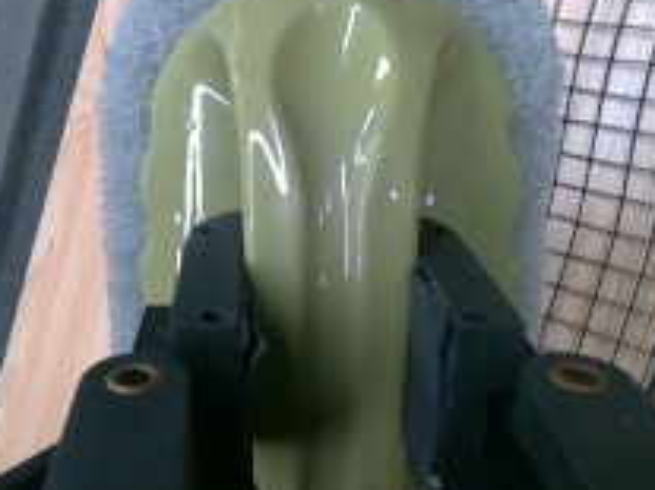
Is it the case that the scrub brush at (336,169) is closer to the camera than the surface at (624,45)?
yes

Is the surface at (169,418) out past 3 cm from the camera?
yes

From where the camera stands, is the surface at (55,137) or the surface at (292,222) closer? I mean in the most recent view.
surface at (292,222)

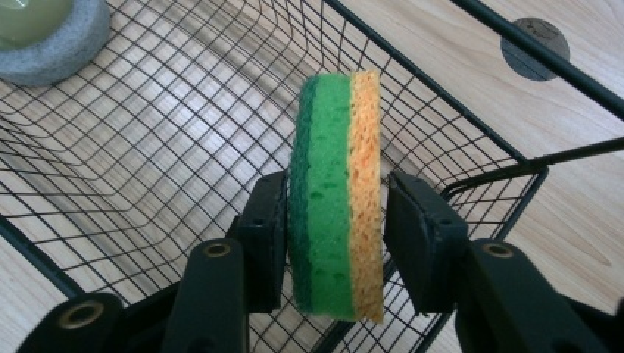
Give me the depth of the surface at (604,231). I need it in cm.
19.9

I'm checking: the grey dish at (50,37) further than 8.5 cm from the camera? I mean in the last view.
yes

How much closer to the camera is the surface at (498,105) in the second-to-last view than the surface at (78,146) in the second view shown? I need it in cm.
8.2

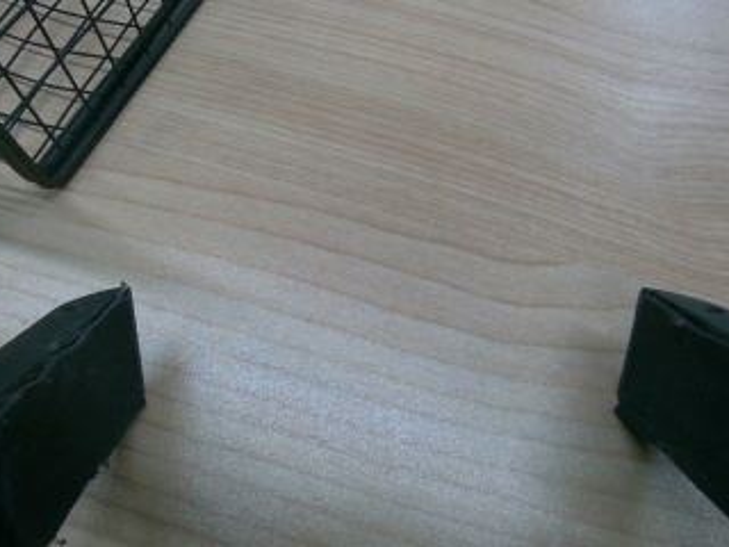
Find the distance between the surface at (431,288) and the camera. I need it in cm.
10.8

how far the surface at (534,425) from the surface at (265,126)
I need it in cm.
9.3

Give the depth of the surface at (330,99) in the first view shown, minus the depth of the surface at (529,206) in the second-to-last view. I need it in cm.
-11.3

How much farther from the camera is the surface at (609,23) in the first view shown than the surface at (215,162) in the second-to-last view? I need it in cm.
8.7

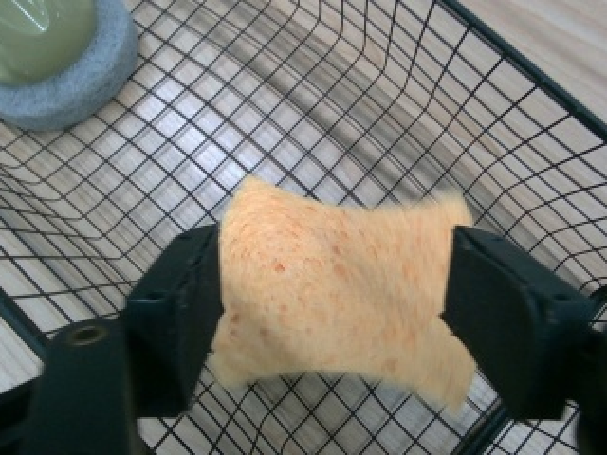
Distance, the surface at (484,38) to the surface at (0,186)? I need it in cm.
20.7

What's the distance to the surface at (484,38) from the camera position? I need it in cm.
11.9

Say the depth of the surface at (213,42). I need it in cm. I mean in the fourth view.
19.8

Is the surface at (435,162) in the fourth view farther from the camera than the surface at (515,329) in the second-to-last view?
yes

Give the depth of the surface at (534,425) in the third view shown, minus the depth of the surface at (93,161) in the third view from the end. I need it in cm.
-9.2

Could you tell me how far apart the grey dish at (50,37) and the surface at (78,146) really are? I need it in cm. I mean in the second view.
6.1

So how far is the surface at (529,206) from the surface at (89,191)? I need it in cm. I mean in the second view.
26.7

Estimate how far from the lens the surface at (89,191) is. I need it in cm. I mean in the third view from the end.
18.4

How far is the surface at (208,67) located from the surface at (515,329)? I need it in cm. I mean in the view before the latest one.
10.6

